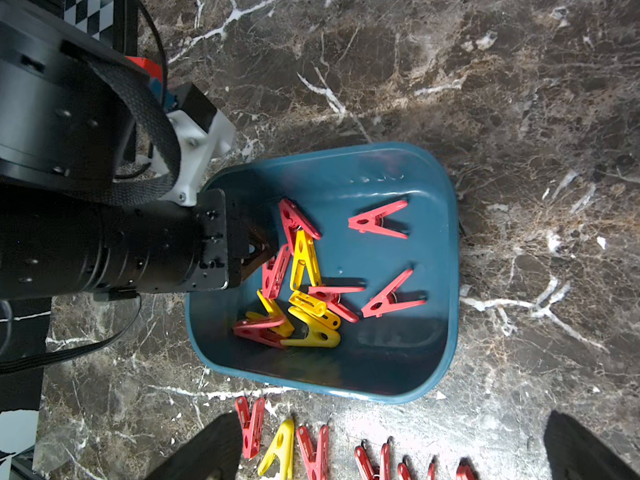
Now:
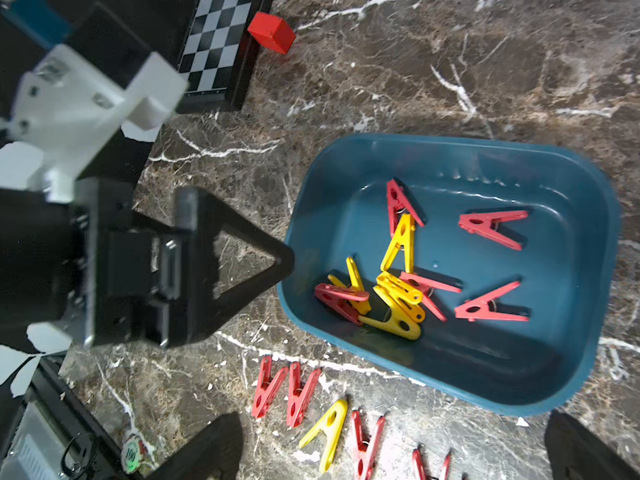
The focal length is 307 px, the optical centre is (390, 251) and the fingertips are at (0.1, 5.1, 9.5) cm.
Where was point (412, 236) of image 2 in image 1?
[311, 250]
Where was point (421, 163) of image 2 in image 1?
[298, 179]
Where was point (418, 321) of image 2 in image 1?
[335, 328]
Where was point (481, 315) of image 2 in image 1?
[385, 309]
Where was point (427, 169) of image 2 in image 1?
[307, 182]
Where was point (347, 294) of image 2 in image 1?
[265, 323]
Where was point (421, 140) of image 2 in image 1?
[296, 159]
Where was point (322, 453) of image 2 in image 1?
[281, 473]
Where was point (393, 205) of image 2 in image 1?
[288, 225]
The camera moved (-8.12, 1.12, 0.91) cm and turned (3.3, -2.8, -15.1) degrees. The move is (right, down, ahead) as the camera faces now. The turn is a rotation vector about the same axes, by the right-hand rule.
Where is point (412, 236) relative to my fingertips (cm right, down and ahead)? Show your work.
In image 1: (311, 250)
Lens distortion: small
With the camera's turn undone = (311, 250) rotated by (-3.3, 2.8, 15.1) degrees = (327, 249)
Disparity in x = 327 - 412 = -85 px
Pixels from centre = 327 - 390 = -63 px
Depth = (focal length · move right - pixels from centre · move ahead) / disparity = (307 · (-8.12) - (-63) · 0.91) / (-85) = (-2492.84 - (-57.33)) / (-85) = -2435.51 / (-85) = 28.7 cm
Right of the camera ≈ 2.0 cm
Down from the camera ≈ -1.2 cm
Offset = (right, down, depth) - fingertips = (2.0, -1.2, 28.7) - (0.1, 5.1, 9.5) = (1.9, -6.3, 19.2) cm
Between the fingers? no
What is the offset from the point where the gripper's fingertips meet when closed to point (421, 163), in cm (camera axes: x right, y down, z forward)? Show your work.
In image 1: (298, 179)
Lens distortion: small
With the camera's turn undone = (298, 179) rotated by (-3.3, 2.8, 15.1) degrees = (334, 179)
Disparity in x = 334 - 421 = -87 px
Pixels from centre = 334 - 390 = -56 px
Depth = (focal length · move right - pixels from centre · move ahead) / disparity = (307 · (-8.12) - (-56) · 0.91) / (-87) = (-2492.84 - (-50.96)) / (-87) = -2441.88 / (-87) = 28.1 cm
Right of the camera ≈ 2.8 cm
Down from the camera ≈ -7.5 cm
Offset = (right, down, depth) - fingertips = (2.8, -7.5, 28.1) - (0.1, 5.1, 9.5) = (2.7, -12.6, 18.6) cm
Between the fingers? no
